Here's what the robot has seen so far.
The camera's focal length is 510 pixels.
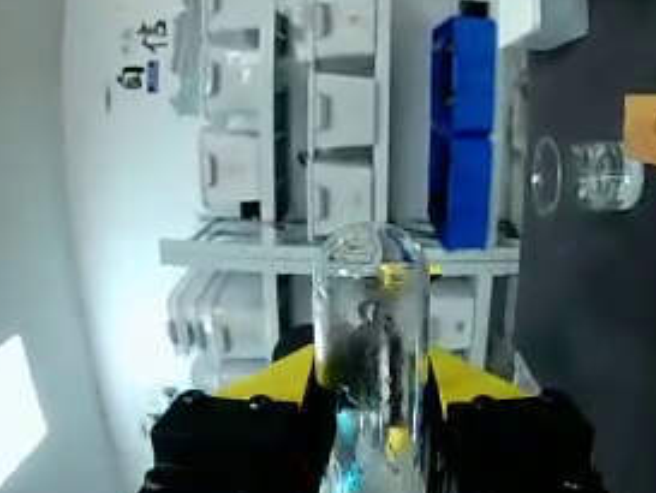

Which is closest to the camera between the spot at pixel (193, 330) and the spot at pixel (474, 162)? The spot at pixel (474, 162), I think.
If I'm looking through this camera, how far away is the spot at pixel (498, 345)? 2.25 m.
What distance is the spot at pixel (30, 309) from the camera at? Estimated at 2.27 m.
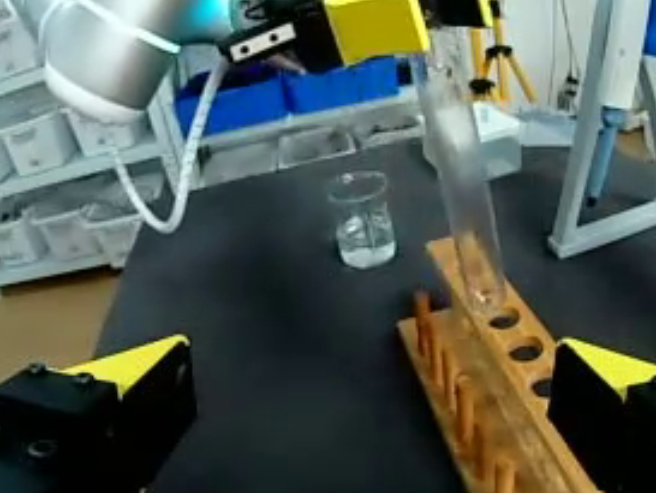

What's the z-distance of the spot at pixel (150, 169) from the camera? 2.17 m from the camera.
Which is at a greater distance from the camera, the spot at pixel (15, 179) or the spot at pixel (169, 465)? The spot at pixel (15, 179) is the more distant one.
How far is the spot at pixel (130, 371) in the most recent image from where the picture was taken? 0.08 m from the camera.
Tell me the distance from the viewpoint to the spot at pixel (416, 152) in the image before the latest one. The depth is 2.33 m.
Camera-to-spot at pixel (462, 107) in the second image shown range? 0.18 m from the camera.
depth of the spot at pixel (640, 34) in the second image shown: That's 0.30 m.
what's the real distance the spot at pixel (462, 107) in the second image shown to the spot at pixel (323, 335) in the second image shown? I get 0.30 m.
